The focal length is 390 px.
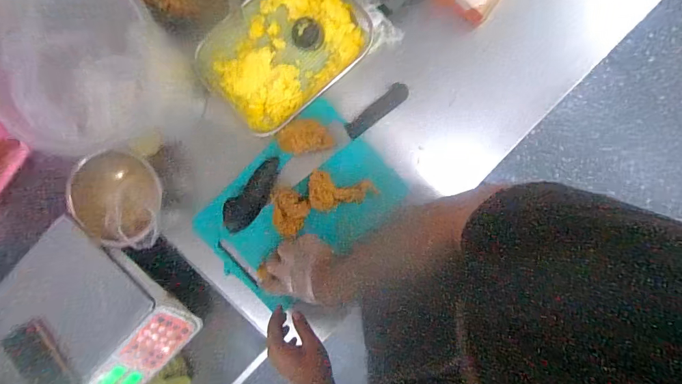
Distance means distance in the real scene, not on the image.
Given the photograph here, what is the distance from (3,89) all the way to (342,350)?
0.644m

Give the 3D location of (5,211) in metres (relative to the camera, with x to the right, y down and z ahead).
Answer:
(-0.734, 0.043, 0.859)

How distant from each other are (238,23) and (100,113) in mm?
283

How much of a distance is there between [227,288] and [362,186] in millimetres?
387

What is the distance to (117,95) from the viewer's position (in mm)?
576

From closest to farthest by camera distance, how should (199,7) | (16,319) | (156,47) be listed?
1. (156,47)
2. (199,7)
3. (16,319)

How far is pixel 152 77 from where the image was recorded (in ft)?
1.994

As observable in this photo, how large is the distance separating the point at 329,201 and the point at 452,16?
0.403 metres

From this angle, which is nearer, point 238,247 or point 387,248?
point 387,248

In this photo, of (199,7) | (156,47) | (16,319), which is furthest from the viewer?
(16,319)

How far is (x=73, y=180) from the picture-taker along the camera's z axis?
0.730 meters

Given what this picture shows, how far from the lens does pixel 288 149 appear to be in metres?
0.695

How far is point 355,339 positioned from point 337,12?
575mm

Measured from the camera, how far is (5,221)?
0.878m

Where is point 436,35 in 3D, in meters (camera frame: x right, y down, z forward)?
(0.176, -0.290, 0.726)

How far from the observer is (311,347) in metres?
0.663

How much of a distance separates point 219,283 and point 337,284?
1.058 feet

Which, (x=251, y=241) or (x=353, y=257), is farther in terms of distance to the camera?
(x=251, y=241)

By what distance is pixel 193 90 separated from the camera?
0.710 metres

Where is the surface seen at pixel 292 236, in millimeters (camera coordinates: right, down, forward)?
(-86, 78, 694)

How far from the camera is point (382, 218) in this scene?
68.6 centimetres

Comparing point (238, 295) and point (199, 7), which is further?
point (238, 295)

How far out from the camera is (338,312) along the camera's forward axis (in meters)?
0.656
